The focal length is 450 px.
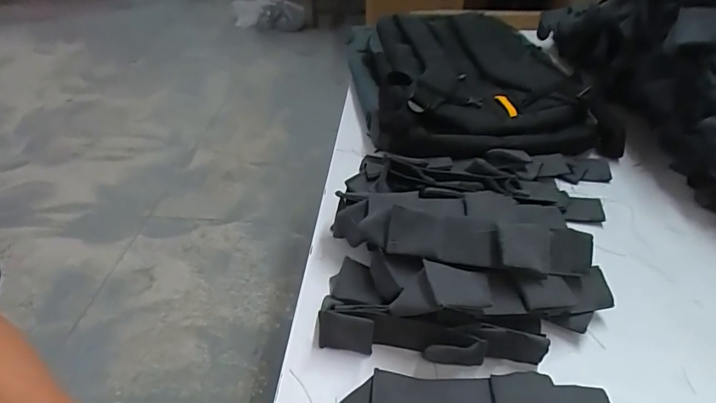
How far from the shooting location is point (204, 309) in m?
1.522

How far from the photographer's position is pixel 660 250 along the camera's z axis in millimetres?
518

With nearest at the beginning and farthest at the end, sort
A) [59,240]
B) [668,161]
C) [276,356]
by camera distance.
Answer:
[668,161] → [276,356] → [59,240]

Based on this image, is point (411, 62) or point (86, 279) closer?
point (411, 62)

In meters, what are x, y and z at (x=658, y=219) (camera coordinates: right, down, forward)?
(0.379, 0.022, 0.562)

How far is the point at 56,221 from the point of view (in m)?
2.135

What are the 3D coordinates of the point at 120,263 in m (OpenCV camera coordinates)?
(-0.957, 0.250, 1.798)

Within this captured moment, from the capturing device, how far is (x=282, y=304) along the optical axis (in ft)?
4.950

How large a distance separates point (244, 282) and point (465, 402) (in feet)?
4.450

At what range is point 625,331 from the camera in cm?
43.1

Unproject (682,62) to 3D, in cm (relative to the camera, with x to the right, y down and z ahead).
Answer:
(39.6, -17.0, 54.7)

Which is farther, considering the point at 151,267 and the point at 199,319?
the point at 151,267

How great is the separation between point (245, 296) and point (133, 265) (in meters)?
0.567

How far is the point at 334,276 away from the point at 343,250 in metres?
0.036

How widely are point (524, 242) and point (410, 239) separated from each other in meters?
0.106

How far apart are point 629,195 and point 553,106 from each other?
163mm

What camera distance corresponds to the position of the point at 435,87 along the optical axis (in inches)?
26.45

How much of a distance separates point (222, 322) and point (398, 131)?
107.8cm

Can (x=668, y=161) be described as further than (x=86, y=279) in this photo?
No

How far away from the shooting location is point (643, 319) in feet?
1.456

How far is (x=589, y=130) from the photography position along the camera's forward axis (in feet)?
2.066

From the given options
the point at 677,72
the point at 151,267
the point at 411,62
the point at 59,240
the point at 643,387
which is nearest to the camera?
the point at 643,387

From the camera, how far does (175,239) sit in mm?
1929
